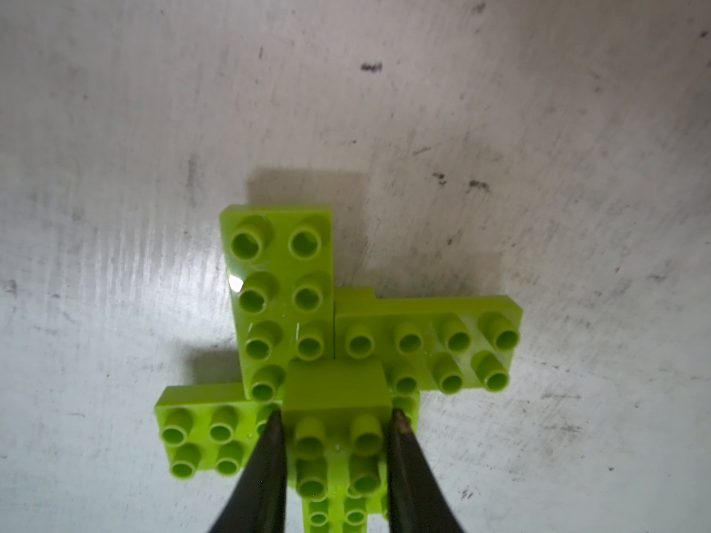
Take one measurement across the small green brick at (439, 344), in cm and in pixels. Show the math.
True size ~ 6.1 cm
Endpoints: (335, 338), (513, 349)
Apparent size = sqrt((513 - 335)**2 + (349 - 338)**2) = 178 px
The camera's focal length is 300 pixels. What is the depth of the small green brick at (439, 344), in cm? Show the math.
Distance = focal length * true size / apparent size = 300 * 6.1 / 178 = 10.3 cm
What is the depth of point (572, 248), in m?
0.12
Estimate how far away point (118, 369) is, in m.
0.12
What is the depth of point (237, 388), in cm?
11.0
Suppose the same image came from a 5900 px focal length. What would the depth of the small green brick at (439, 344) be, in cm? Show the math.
Distance = focal length * true size / apparent size = 5900 * 6.1 / 178 = 202.2 cm
